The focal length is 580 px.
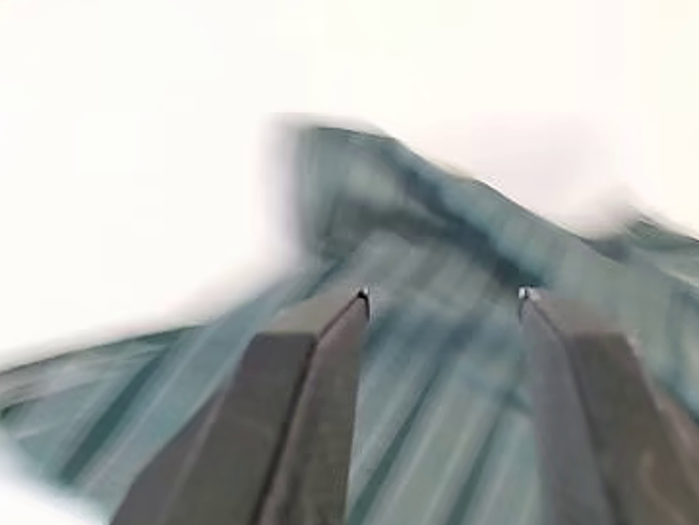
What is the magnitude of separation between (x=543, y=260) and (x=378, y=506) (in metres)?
0.155

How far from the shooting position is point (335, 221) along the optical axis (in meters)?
0.336

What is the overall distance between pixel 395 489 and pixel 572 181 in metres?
0.223

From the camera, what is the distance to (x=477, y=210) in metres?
0.333

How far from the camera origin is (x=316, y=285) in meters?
0.308

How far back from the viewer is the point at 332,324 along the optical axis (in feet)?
0.260

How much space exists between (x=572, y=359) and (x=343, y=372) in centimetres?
3.1

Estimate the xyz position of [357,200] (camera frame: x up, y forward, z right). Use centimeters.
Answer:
(3.6, 34.4, 0.5)

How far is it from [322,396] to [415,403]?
0.205 meters

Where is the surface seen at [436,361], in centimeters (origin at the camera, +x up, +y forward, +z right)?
(-4.8, 28.1, 4.2)

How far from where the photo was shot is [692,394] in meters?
0.261

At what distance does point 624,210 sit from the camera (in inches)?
13.62

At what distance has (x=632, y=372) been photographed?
66 millimetres

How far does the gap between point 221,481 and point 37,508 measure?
230 millimetres

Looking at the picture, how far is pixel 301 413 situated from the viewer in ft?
0.218

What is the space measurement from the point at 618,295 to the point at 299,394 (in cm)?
27.0

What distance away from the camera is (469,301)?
0.987ft

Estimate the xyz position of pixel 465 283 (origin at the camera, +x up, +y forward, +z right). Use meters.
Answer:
(-0.011, 0.307, 0.062)
